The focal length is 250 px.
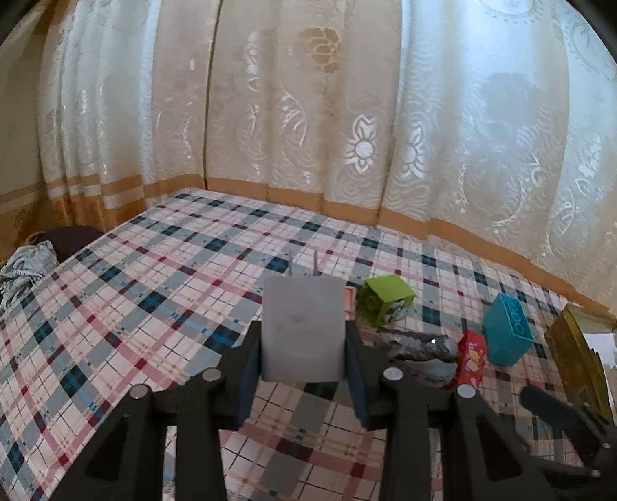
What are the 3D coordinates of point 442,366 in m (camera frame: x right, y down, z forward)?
(0.088, 0.074, 0.132)

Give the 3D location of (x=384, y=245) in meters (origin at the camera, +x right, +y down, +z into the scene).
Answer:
(0.104, -0.008, 0.331)

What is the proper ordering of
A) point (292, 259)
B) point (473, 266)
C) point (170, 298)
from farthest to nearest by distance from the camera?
point (473, 266)
point (292, 259)
point (170, 298)

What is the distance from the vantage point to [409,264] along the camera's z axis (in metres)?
0.295

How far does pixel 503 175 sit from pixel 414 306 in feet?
0.787

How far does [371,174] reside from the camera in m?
0.331

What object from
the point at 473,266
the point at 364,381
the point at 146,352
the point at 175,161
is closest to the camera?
the point at 364,381

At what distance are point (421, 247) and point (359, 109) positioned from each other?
212mm

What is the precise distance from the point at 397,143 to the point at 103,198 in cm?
62.3

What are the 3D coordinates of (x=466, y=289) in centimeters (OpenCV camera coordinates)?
(19.8, 4.6, 26.4)

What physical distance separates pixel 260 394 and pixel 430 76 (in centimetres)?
36.3

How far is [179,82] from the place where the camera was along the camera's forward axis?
314 mm

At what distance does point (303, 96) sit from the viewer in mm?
306

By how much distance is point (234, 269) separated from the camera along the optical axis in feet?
0.813

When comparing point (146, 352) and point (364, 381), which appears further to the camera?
point (146, 352)

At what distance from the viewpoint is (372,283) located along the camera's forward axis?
205mm

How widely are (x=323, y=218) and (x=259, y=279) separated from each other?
0.564ft

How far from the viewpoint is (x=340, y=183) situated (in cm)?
35.3

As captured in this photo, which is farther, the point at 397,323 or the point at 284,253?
the point at 284,253

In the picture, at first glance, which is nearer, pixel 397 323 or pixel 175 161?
pixel 397 323

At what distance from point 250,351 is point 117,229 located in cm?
33.5

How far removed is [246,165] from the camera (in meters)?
0.390

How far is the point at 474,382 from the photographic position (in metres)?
0.124
